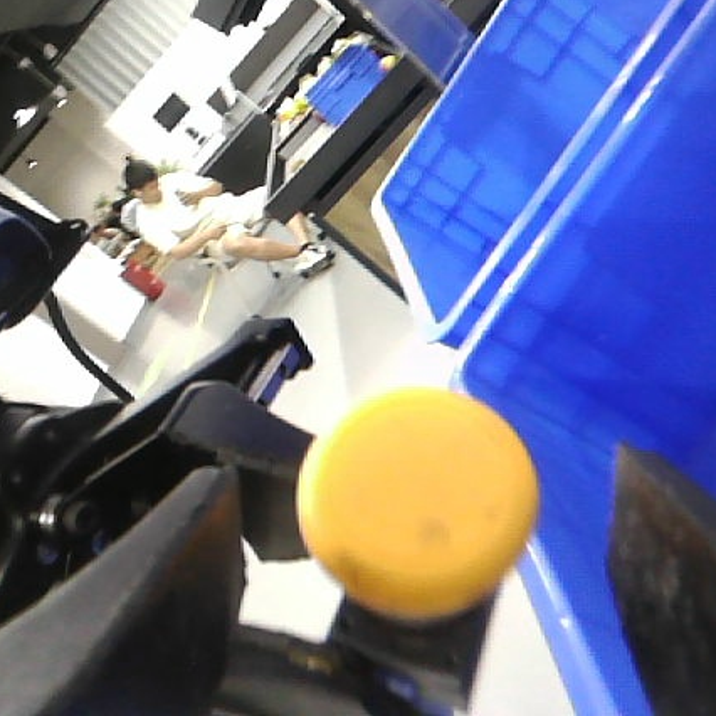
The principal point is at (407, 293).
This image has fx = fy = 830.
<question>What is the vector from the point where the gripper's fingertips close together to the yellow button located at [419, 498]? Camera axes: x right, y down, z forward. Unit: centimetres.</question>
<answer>[-0.1, 0.0, 1.3]</answer>
